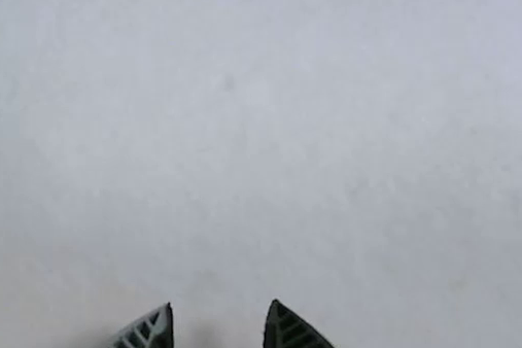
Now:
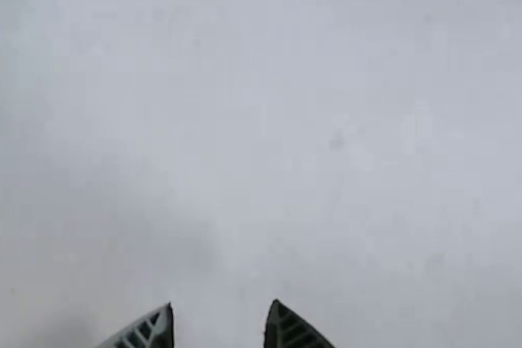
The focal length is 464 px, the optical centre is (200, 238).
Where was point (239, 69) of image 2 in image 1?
[113, 39]
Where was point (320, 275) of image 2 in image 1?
[238, 234]
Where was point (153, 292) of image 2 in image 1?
[67, 288]
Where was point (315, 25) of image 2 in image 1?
out of view
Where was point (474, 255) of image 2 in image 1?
[399, 179]
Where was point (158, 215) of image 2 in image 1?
[56, 208]
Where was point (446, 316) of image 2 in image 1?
[380, 249]
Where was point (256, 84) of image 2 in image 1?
[134, 51]
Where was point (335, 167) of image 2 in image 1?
[233, 119]
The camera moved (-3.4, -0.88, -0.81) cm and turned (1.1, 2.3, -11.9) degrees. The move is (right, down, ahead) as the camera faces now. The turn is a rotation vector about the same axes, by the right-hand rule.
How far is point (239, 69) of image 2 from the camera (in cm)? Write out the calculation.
In image 1: (113, 39)
Lens distortion: small
Corrected for the turn = (113, 39) rotated by (-1.1, -2.3, 11.9) degrees = (137, 33)
Parallax in x = 137 - 239 = -102 px
Pixels from centre = 137 - 200 = -63 px
Depth = (focal length * move right - pixels from centre * move ahead) / parallax = (464 * (-3.4) - (-63) * (-0.81)) / (-102) = (-1577.6 - 51.03) / (-102) = -1628.63 / (-102) = 16.0 cm
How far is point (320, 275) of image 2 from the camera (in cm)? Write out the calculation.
In image 1: (238, 234)
Lens distortion: small
Corrected for the turn = (238, 234) rotated by (-1.1, -2.3, 11.9) degrees = (219, 249)
Parallax in x = 219 - 320 = -101 px
Pixels from centre = 219 - 200 = 19 px
Depth = (focal length * move right - pixels from centre * move ahead) / parallax = (464 * (-3.4) - 19 * (-0.81)) / (-101) = (-1577.6 - (-15.39)) / (-101) = -1562.21 / (-101) = 15.5 cm
